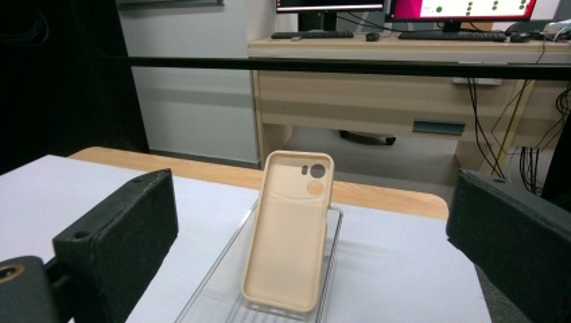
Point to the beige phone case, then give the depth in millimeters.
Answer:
[290, 236], 314 millimeters

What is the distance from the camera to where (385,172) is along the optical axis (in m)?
1.746

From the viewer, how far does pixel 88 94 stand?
145.6 centimetres

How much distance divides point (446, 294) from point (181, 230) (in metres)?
0.331

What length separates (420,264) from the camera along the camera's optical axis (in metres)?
0.338

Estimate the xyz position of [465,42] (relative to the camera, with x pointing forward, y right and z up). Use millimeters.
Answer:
(1236, 769, 506)

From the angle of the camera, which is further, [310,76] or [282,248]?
[310,76]

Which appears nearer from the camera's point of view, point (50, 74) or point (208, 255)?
point (208, 255)

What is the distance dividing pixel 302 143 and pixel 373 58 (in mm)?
975

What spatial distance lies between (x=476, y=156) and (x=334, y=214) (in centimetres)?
152.0

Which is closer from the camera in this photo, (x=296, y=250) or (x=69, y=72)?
(x=296, y=250)

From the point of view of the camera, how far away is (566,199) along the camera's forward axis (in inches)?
40.04

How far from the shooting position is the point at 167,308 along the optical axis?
0.297 meters

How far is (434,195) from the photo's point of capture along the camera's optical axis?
0.492 m

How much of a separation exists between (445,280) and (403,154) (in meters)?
1.757

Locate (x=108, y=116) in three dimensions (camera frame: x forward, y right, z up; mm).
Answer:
(1500, -910, 231)

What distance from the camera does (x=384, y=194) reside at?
498mm

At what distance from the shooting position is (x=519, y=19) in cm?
129.7
